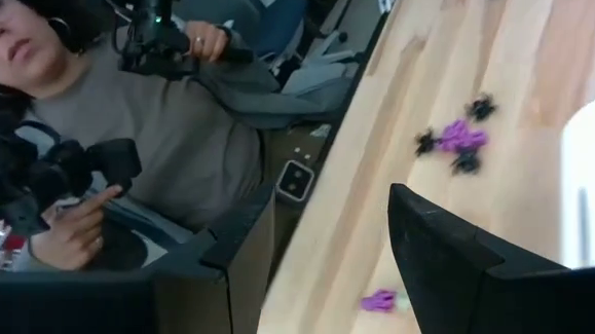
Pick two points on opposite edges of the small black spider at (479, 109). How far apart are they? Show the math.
Physical span: about 2.3 cm
Opposite edges: (471, 116), (492, 100)
Span in the image = sqrt((492 - 471)^2 + (116 - 100)^2) = 26 px
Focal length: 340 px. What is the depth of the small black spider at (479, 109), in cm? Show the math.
Depth = focal length * physical span / span in the image = 340 * 2.3 / 26 = 30.1 cm
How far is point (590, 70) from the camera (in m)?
0.26
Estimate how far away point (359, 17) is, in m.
2.52
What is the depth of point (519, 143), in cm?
27.3
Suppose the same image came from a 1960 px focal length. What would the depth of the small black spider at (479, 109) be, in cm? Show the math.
Depth = focal length * physical span / span in the image = 1960 * 2.3 / 26 = 173.4 cm
